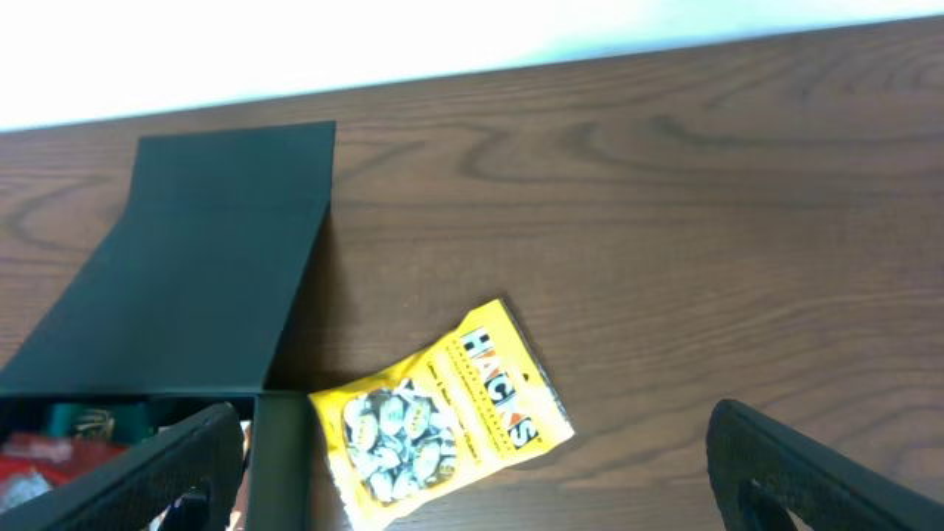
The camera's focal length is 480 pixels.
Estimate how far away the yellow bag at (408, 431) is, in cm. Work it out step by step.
True size ~ 16.9 cm
Endpoints: (332, 470), (539, 366)
Size in the image = sqrt((539 - 332)**2 + (470 - 366)**2) = 232 px
Depth = focal length * true size / size in the image = 480 * 16.9 / 232 = 35.0 cm
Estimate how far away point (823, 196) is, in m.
0.370
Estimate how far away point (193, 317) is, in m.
0.348
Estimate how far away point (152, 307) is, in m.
0.359
